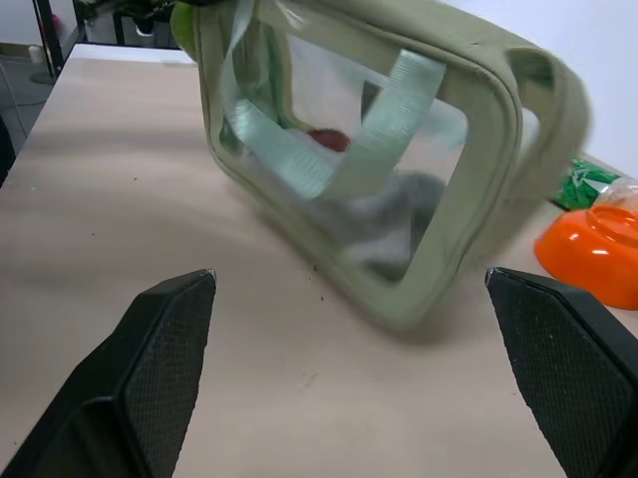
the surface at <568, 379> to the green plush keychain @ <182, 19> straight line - 13 in
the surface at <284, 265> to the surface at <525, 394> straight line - 9 in
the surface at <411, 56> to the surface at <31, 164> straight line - 14 in
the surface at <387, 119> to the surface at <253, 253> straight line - 6 in
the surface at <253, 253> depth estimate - 12 in
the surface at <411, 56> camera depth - 7 in
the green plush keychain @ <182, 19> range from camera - 12 in
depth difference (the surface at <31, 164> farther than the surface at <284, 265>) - 3 in
